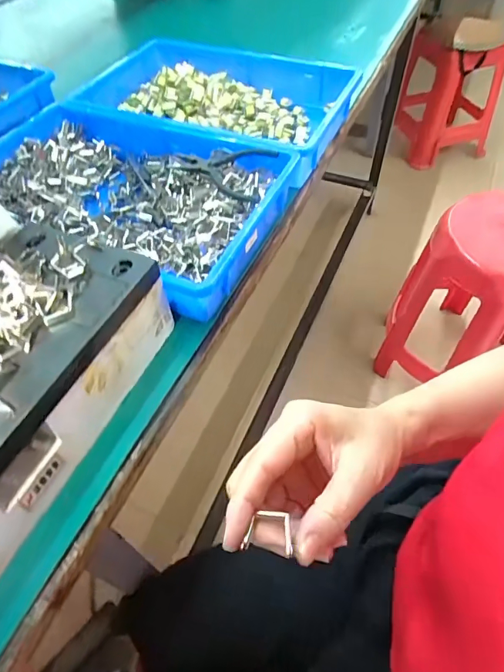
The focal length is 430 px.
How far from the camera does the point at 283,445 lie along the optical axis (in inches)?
9.51

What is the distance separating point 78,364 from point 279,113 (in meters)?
0.514

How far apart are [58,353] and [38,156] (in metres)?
0.350

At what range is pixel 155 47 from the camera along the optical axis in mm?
704

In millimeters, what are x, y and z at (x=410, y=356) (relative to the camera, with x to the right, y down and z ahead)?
(408, 53, 1108)

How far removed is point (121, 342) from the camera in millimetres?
346

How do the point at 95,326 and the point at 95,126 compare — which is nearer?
the point at 95,326

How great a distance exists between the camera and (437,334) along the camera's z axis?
1338 mm

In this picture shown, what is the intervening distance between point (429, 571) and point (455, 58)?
167.4 centimetres

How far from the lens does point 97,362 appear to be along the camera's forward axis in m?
0.325

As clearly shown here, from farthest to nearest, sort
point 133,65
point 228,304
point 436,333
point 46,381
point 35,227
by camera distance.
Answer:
1. point 436,333
2. point 133,65
3. point 228,304
4. point 35,227
5. point 46,381

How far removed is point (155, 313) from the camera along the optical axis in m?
0.380

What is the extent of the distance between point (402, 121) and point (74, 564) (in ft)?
6.284

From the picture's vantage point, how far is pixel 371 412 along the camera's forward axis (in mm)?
268

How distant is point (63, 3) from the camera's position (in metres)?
1.177

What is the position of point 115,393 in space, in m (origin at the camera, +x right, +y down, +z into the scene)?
(-0.115, 0.048, 0.360)

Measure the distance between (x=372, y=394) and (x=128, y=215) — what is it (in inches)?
36.97

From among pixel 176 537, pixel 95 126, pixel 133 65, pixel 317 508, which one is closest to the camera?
pixel 317 508

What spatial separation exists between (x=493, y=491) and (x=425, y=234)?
6.651 feet

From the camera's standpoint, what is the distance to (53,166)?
21.29 inches

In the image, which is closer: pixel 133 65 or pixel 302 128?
pixel 302 128

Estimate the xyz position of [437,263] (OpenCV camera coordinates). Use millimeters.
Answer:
(390, -152, 905)
